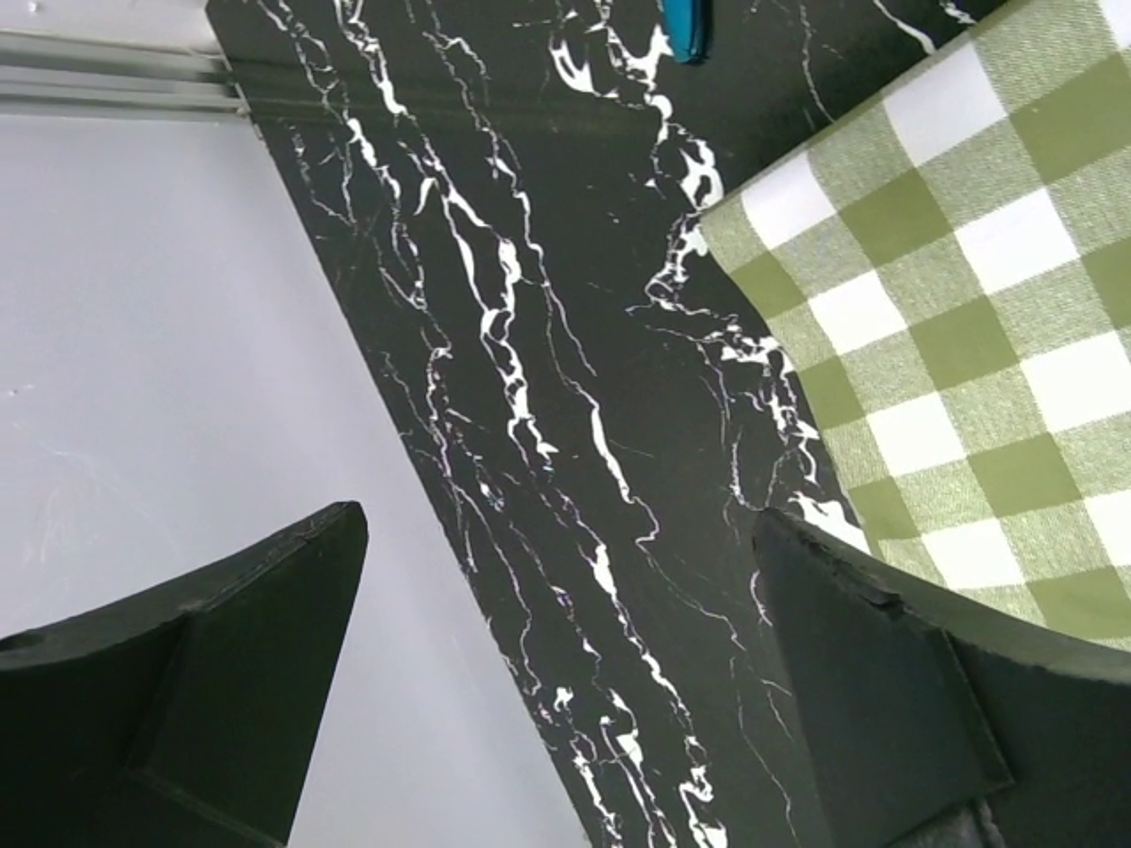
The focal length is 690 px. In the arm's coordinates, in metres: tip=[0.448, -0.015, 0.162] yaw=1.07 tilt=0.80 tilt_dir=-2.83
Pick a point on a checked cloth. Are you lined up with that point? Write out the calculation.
Checked cloth: pixel (932, 257)
Where the gripper would land if lowered straight down: (793, 378)
Gap right in the picture ≈ 0.041 m
Gap up in the picture ≈ 0.049 m
Picture right, in the arm's axes = (cos(yaw), sin(yaw)) = (cos(1.07), sin(1.07)) = (0.480, 0.877)
Picture up, in the arm's axes = (-sin(yaw), cos(yaw)) = (-0.877, 0.480)
Move = gap right × picture right + gap up × picture up = 0.041 × (0.480, 0.877) + 0.049 × (-0.877, 0.480) = (-0.023, 0.059) m
New position = tip + move = (0.448, -0.015) + (-0.023, 0.059) = (0.425, 0.044) m
Distance to move = √((-0.023)² + 0.059²) = 0.063 m
Lined up (within 0.02 m)? 0.063 ≥ 0.02, so no
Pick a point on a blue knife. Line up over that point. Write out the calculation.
Blue knife: pixel (693, 27)
Where the gripper would land if lowered straight down: (793, 378)
Gap right in the picture ≈ -0.051 m
Gap up in the picture ≈ 0.122 m
Picture right, in the arm's axes = (cos(yaw), sin(yaw)) = (cos(1.07), sin(1.07)) = (0.480, 0.877)
Picture up, in the arm's axes = (-sin(yaw), cos(yaw)) = (-0.877, 0.480)
Move = gap right × picture right + gap up × picture up = -0.051 × (0.480, 0.877) + 0.122 × (-0.877, 0.480) = (-0.131, 0.014) m
New position = tip + move = (0.448, -0.015) + (-0.131, 0.014) = (0.317, -0.001) m
Distance to move = √((-0.131)² + 0.014²) = 0.132 m
Lined up to begin with (within 0.02 m)? 0.132 ≥ 0.02, so no
